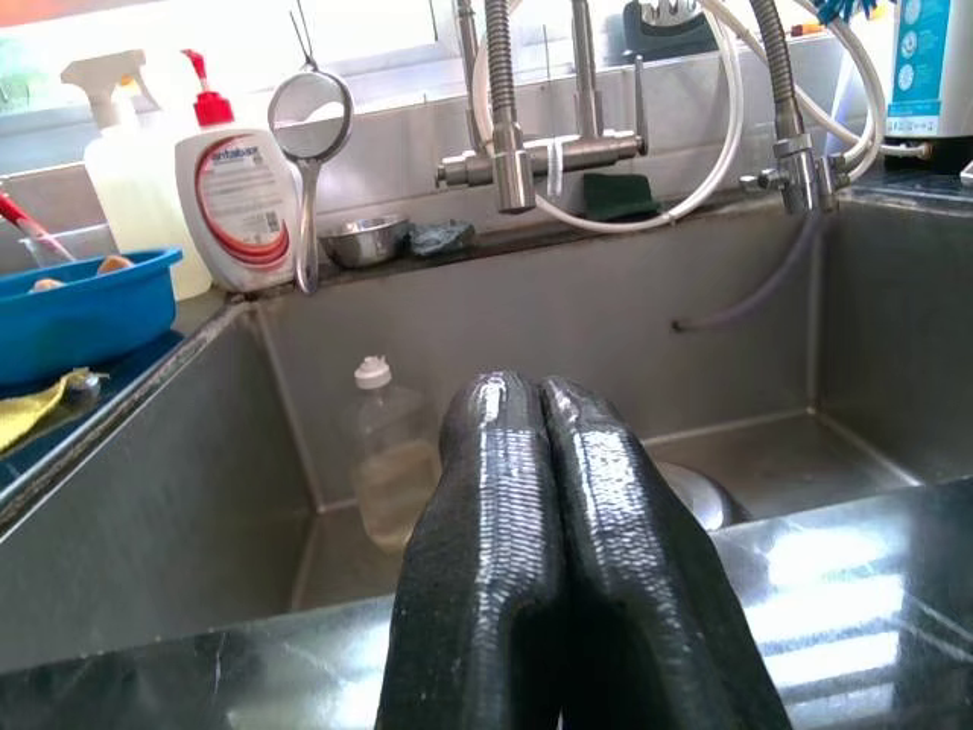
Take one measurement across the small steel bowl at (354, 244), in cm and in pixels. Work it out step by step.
Real size ≈ 7.3 cm
Edges: (326, 250), (407, 234)
Apparent size = sqrt((407 - 326)^2 + (250 - 234)^2) = 83 px
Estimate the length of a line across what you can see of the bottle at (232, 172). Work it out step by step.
Real size ≈ 16.3 cm
Edges: (217, 93), (256, 289)
Apparent size = sqrt((256 - 217)^2 + (289 - 93)^2) = 200 px
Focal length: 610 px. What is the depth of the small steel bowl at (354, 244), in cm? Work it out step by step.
Distance = focal length * real size / apparent size = 610 * 7.3 / 83 = 53.7 cm
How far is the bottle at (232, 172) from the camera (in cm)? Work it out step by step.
Distance = focal length * real size / apparent size = 610 * 16.3 / 200 = 49.7 cm
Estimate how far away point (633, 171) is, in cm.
58.0
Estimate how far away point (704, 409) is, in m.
0.614
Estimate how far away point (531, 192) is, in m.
0.358
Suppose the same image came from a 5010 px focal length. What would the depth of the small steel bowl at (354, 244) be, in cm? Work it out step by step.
Distance = focal length * real size / apparent size = 5010 * 7.3 / 83 = 440.6 cm
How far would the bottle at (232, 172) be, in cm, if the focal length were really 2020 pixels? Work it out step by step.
Distance = focal length * real size / apparent size = 2020 * 16.3 / 200 = 164.6 cm
